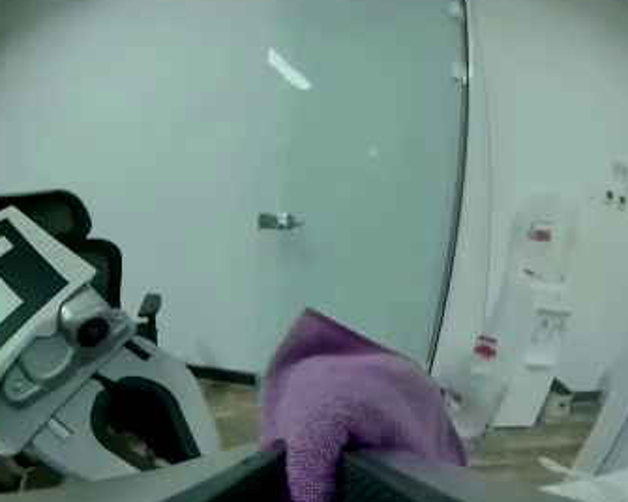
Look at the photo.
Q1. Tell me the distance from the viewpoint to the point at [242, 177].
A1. It's roughly 151.6 cm from the lens.

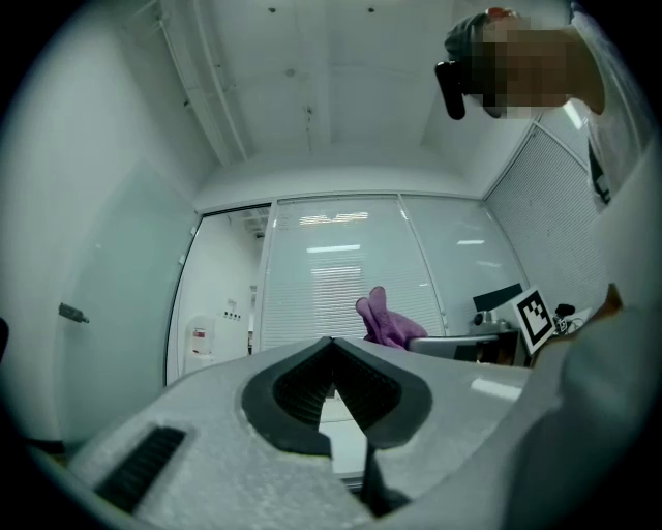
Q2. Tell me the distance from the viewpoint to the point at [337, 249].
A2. It's roughly 121.4 cm from the lens.

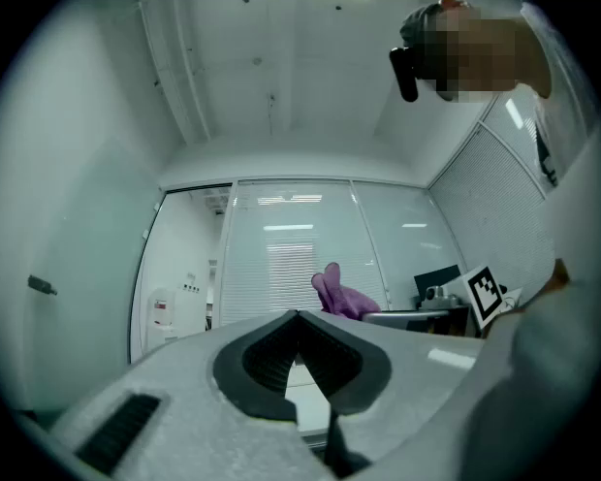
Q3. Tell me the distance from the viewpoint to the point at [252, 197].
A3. It's roughly 135.7 cm from the lens.

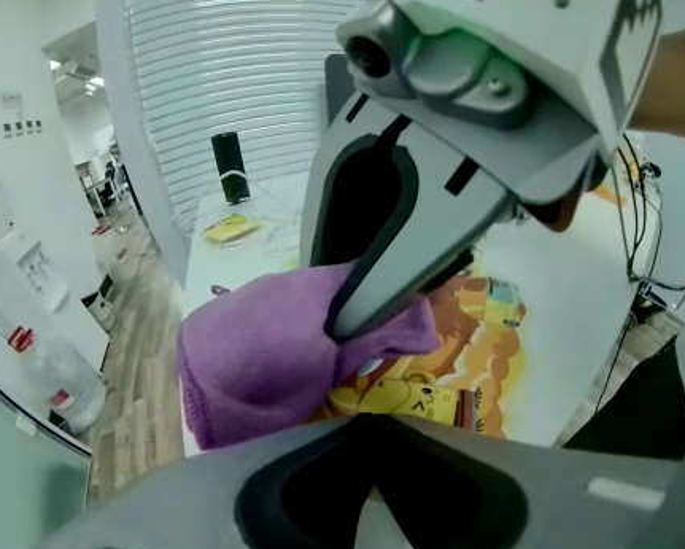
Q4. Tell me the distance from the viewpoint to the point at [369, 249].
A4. It's roughly 11.4 cm from the lens.

